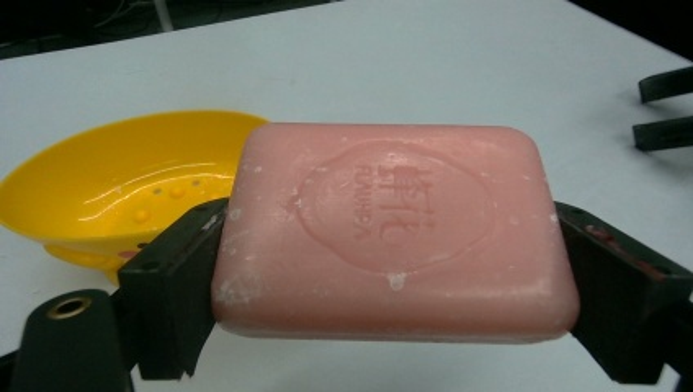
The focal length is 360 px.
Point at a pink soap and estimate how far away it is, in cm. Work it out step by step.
Position in the image: (393, 240)
Edges: (225, 230), (560, 235)
Size in pixels = sqrt((560 - 225)^2 + (235 - 230)^2) = 335 px
True size ≈ 7.1 cm
Distance from the camera = focal length * true size / size in pixels = 360 * 7.1 / 335 = 7.6 cm
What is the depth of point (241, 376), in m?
0.161
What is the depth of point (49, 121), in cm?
25.1
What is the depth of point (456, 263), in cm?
7.0
